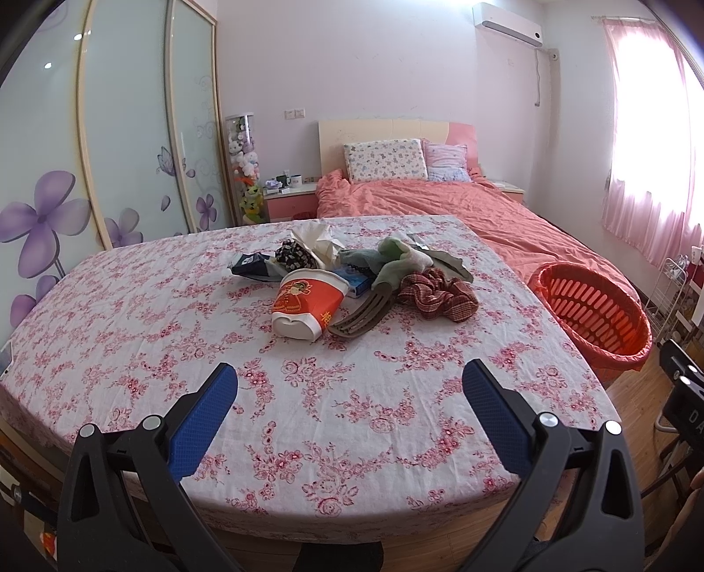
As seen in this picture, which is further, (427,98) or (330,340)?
(427,98)

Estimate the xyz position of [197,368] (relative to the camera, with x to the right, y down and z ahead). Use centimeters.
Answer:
(-16.8, 9.0, 25.5)

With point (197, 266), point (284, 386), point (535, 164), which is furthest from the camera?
point (535, 164)

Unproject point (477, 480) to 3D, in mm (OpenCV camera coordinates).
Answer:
(97, 148, 152)

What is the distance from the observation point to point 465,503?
0.142 meters

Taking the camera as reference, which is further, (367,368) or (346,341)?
(346,341)

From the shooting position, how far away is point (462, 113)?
2.085 m

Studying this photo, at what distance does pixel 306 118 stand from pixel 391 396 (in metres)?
2.426

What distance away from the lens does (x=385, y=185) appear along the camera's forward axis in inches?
76.24

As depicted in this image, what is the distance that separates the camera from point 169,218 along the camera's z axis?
4.359ft

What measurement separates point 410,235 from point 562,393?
400mm

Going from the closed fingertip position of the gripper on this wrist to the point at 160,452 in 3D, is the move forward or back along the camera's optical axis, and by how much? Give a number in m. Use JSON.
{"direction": "back", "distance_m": 0.078}

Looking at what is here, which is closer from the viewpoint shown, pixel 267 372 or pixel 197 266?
pixel 267 372

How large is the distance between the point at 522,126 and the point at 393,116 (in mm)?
1508

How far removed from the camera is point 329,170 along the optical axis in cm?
218.1

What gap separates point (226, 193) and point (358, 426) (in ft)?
8.202

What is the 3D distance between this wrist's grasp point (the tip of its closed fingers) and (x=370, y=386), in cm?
12.6

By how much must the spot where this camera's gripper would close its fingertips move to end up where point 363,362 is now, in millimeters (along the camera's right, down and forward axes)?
(13, 41, 136)

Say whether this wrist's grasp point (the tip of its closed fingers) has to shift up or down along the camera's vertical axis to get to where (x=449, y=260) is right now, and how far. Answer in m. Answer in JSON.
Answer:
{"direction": "up", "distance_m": 0.073}

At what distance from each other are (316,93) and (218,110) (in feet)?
2.915

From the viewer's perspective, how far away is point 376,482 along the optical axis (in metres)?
0.163

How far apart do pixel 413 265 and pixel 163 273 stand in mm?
461

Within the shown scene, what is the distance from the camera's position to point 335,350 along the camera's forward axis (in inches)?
11.10

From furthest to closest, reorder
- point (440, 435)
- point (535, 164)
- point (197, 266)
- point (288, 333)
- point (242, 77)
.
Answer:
point (535, 164) → point (242, 77) → point (197, 266) → point (288, 333) → point (440, 435)

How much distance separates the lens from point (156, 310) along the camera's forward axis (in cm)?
34.3

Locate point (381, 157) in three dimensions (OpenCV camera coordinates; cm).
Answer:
(25.3, -105.4, 203.5)

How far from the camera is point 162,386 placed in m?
0.230
